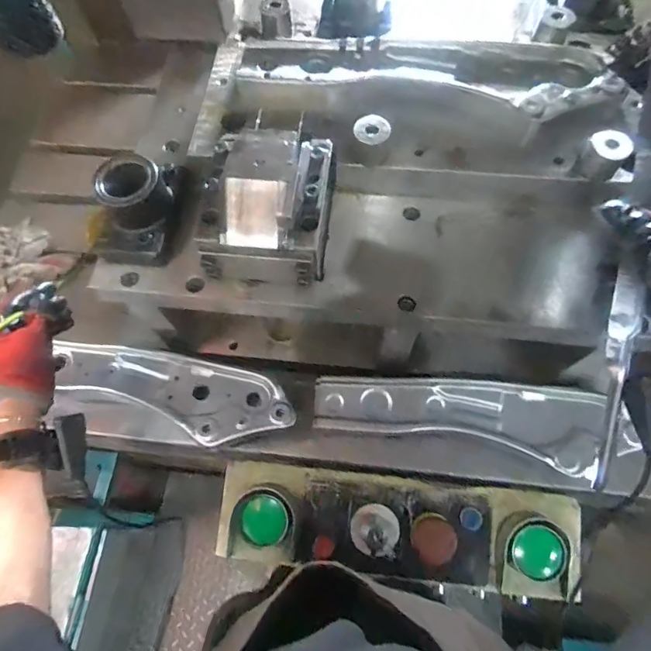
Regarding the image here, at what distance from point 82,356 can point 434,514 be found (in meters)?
0.555

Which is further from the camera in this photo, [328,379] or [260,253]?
[328,379]

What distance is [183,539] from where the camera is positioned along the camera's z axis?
1282mm

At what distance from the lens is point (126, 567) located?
1201 millimetres

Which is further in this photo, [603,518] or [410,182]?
[603,518]

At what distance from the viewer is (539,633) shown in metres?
0.633

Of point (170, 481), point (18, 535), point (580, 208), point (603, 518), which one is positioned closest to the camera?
point (18, 535)

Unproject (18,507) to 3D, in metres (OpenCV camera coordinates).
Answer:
(-0.289, 0.171, 0.432)

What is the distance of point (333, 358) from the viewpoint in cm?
67.3

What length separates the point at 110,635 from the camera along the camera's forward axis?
1148mm

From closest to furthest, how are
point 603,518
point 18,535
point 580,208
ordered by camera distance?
point 18,535
point 580,208
point 603,518

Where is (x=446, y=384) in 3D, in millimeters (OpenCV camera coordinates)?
(171, 83, 651)

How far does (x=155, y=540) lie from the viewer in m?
1.251

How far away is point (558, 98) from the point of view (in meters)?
0.515

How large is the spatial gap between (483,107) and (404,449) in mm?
455

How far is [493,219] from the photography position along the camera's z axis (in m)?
0.563

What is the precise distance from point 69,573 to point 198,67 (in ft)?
3.454

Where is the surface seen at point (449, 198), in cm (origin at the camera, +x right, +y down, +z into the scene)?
(15.0, -15.4, 55.8)

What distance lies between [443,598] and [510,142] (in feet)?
2.051

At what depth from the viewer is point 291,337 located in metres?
0.686

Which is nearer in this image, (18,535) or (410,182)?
(18,535)

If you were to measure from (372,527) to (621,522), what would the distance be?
31.6 centimetres

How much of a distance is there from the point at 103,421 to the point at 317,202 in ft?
1.467
